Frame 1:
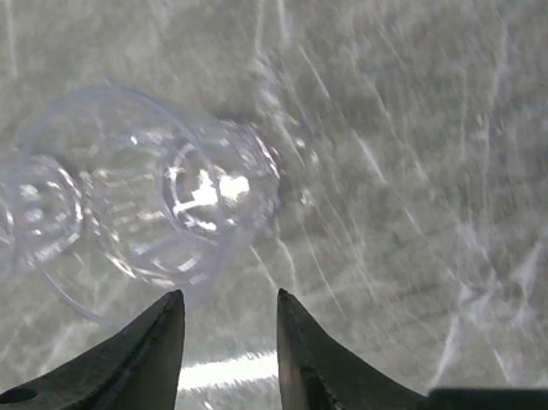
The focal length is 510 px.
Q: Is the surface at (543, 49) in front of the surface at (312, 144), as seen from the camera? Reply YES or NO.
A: YES
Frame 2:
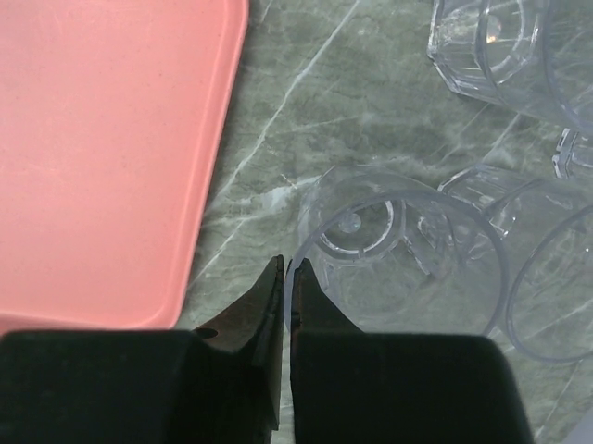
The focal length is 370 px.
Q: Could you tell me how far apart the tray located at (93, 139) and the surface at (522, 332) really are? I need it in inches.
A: 12.8in
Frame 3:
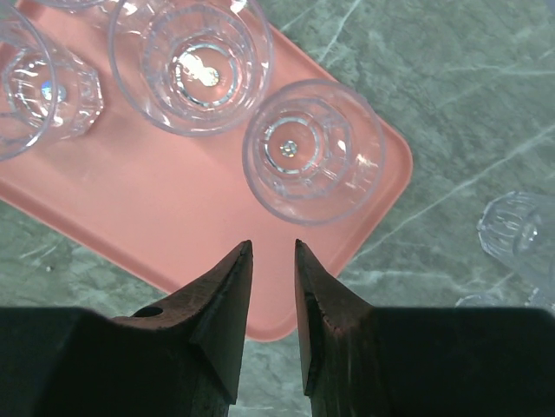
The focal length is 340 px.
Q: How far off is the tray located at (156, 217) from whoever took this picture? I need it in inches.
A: 11.0in
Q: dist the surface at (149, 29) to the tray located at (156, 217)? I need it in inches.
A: 5.6in
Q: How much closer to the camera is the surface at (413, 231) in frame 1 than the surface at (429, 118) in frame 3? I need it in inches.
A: 2.7in
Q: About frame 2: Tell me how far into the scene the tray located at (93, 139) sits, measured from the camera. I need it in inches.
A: 6.9in
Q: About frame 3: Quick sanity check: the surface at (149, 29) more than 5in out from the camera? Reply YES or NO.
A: YES
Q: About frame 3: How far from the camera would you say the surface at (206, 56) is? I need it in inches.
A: 10.1in
